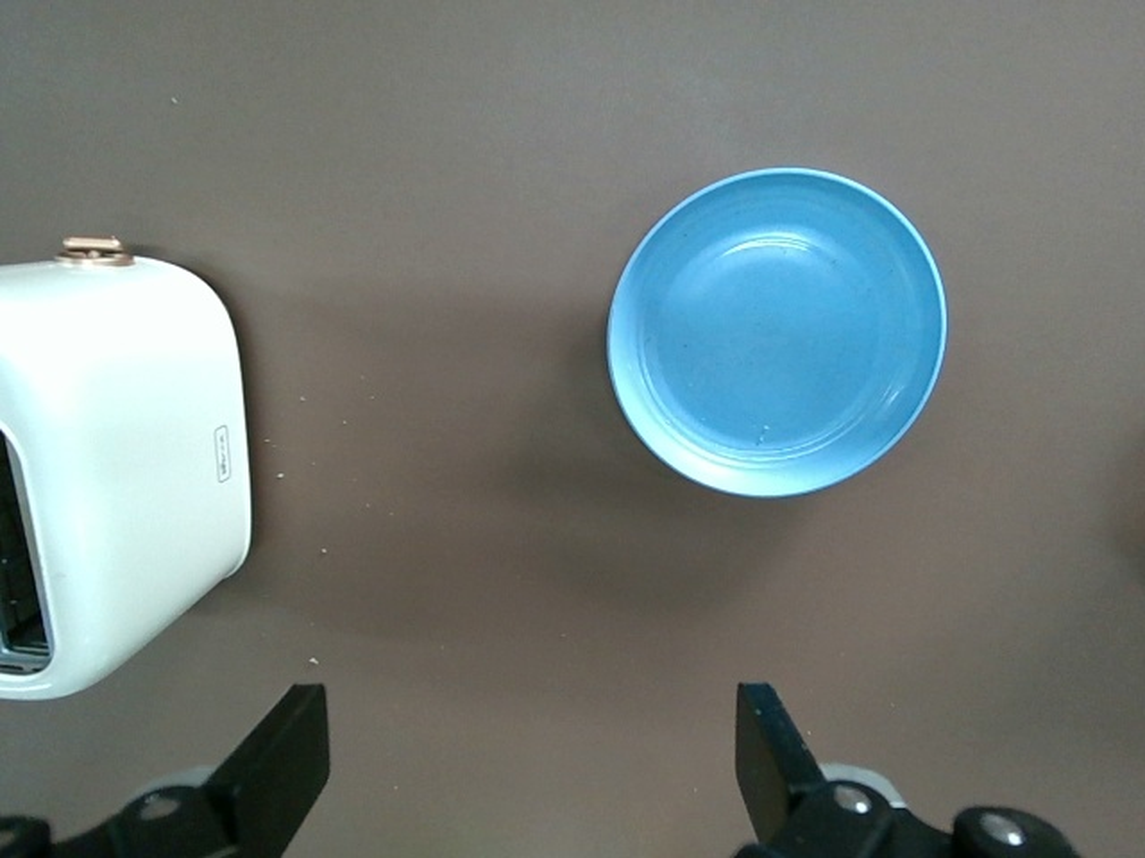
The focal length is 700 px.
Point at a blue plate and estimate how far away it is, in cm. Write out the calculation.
Location: (779, 331)
Edges: (655, 454), (898, 211)
Apparent span = sqrt((898 - 655)^2 + (454 - 211)^2) = 344 px
Physical span ≈ 19.8 cm
Depth = focal length * physical span / apparent span = 700 * 19.8 / 344 = 40.3 cm
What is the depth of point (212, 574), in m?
0.463
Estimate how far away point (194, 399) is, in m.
0.413
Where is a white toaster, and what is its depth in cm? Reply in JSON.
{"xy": [126, 463], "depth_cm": 36.2}
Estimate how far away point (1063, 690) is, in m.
0.500
